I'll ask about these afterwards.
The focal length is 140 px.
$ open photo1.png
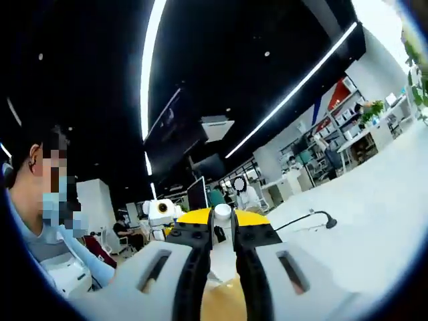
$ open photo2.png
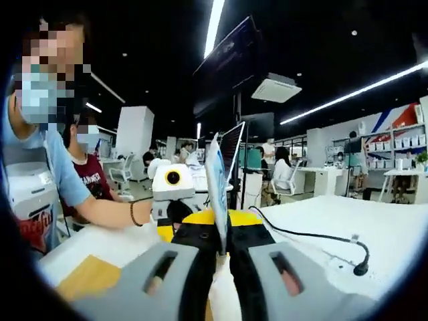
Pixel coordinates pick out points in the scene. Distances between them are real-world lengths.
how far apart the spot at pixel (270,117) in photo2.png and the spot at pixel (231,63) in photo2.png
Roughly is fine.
Just about 1.6 m.

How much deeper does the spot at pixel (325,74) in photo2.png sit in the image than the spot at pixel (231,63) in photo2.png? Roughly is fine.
It's 1.6 m deeper.

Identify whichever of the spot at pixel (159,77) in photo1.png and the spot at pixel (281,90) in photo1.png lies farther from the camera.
My answer is the spot at pixel (281,90) in photo1.png.

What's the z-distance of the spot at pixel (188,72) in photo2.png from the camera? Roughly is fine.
It's 3.0 m away.

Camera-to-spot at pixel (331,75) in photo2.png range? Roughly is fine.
It's roughly 2.1 m from the lens.

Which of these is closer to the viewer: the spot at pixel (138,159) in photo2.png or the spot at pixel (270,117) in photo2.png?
It's the spot at pixel (270,117) in photo2.png.

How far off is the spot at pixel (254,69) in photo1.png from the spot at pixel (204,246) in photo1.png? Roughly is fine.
About 3.1 m, straight-line.

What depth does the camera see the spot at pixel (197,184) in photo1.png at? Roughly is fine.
The spot at pixel (197,184) in photo1.png sits about 0.8 m away.

